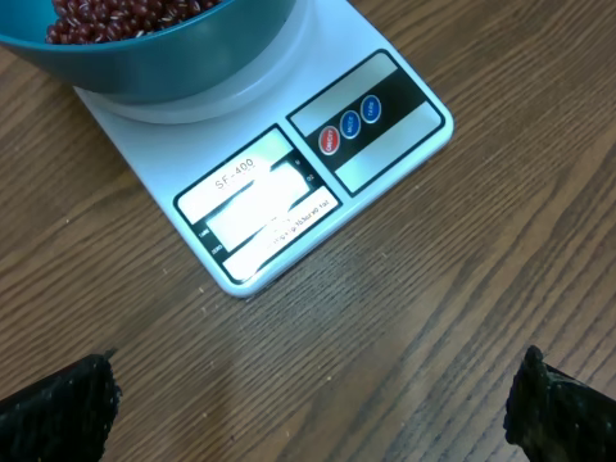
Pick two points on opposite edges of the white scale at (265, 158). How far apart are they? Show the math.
True size ≈ 15.1 cm
Edges: (155, 200), (379, 32)
Size in the image = √((379 − 155)² + (200 − 32)²) = 280 px
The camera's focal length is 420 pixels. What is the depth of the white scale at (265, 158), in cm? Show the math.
Depth = focal length × true size ÷ size in the image = 420 × 15.1 ÷ 280 = 22.6 cm
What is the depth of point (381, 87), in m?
0.225
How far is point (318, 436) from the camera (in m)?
0.200
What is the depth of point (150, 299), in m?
0.218
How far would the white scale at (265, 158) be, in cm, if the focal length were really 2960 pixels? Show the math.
Depth = focal length × true size ÷ size in the image = 2960 × 15.1 ÷ 280 = 159.6 cm
